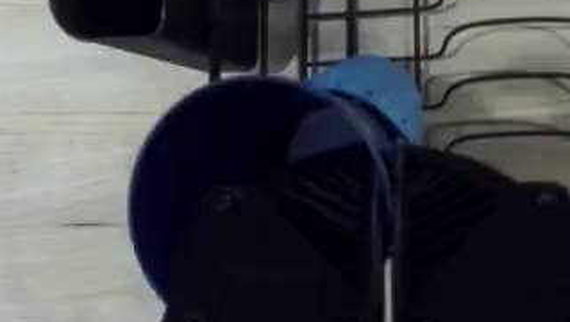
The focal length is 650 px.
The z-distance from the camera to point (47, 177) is 0.429 meters.
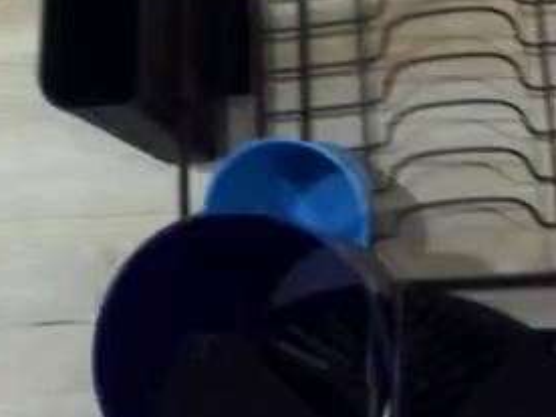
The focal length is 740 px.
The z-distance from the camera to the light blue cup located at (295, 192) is 0.436 meters.
